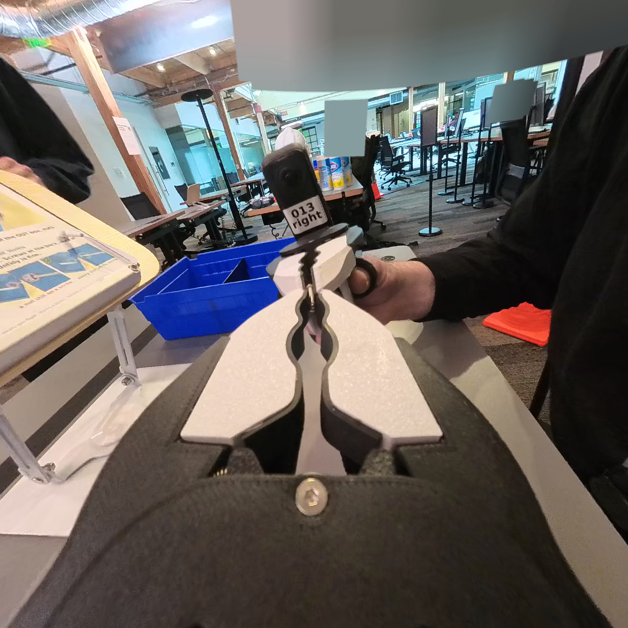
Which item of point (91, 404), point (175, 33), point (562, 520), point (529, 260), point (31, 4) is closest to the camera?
point (562, 520)

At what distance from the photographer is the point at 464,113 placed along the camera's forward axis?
414.0 centimetres

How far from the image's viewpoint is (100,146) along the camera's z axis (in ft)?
15.369

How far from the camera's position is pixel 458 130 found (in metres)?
3.887

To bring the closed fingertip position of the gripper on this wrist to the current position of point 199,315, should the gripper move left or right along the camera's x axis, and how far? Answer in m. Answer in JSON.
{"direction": "left", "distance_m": 0.205}

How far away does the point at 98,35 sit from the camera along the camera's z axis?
10.951ft

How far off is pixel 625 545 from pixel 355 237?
27.2cm

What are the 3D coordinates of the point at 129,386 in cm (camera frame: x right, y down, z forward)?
(-28.1, 11.1, 40.2)

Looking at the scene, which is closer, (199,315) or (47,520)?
(47,520)

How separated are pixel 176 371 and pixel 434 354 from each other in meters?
0.387

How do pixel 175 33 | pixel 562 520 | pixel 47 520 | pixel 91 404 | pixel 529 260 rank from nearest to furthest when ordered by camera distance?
pixel 562 520 < pixel 47 520 < pixel 529 260 < pixel 91 404 < pixel 175 33

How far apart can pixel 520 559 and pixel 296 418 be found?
50mm

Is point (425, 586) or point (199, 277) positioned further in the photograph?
point (199, 277)

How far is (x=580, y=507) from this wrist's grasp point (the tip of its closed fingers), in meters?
0.250

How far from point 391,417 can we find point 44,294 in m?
0.348

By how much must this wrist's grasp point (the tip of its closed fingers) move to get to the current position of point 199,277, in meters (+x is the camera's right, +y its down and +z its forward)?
(-0.282, -0.078, 0.505)

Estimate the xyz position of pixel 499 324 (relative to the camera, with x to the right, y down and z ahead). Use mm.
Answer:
(999, 57, 1417)

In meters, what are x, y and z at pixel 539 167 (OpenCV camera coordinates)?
(1.993, -1.298, 2.332)

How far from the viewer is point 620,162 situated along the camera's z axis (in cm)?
21.1

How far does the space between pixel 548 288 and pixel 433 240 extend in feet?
8.703

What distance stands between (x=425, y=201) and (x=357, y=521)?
4730mm

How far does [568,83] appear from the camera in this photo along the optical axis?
479 millimetres

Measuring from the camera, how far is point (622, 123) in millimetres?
222

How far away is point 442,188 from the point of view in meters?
4.543

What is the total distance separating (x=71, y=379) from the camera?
46.6cm

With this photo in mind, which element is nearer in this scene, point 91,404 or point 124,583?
point 124,583

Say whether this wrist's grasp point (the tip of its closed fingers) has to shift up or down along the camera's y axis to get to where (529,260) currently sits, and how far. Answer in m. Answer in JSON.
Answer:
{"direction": "up", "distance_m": 0.057}
